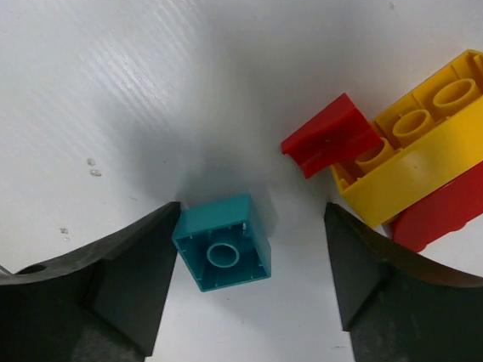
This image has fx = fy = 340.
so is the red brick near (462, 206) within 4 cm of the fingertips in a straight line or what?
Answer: no
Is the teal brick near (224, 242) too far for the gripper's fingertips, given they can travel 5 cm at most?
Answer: no
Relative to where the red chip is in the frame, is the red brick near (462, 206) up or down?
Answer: down
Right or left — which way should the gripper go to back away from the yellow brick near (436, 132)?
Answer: left
